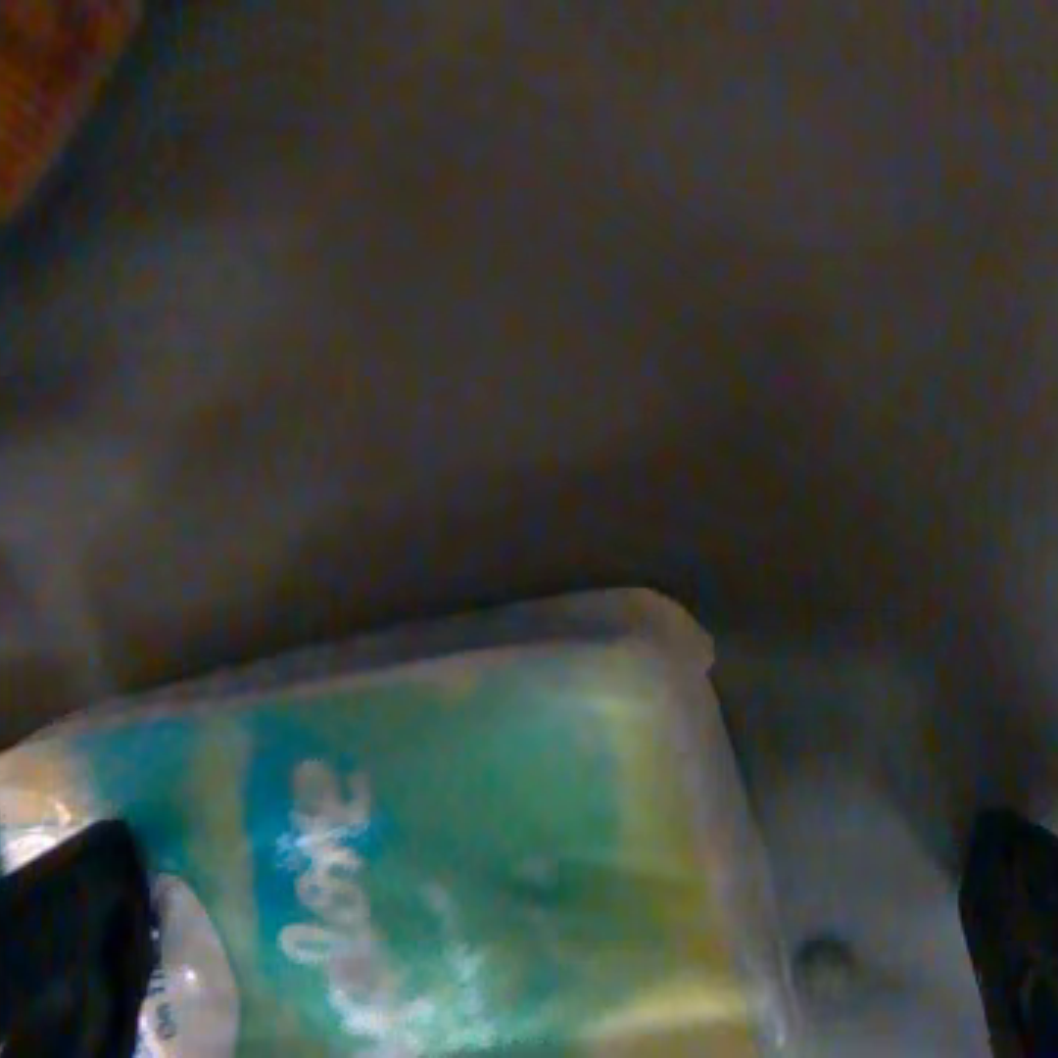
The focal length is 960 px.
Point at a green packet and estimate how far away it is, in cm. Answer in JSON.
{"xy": [445, 833], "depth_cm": 8.9}
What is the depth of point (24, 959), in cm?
7.5
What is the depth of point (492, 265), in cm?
9.6
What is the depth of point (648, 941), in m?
0.088
